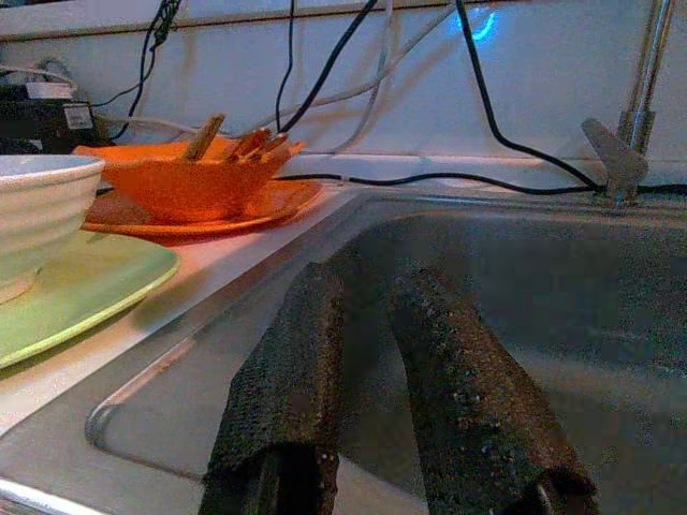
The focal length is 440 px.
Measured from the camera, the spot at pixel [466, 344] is 2.8 inches away.
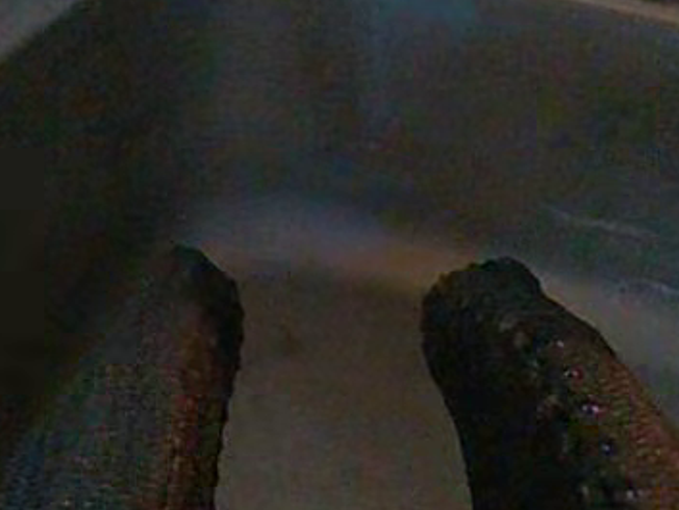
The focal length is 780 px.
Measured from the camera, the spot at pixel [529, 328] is 3.2 inches away.
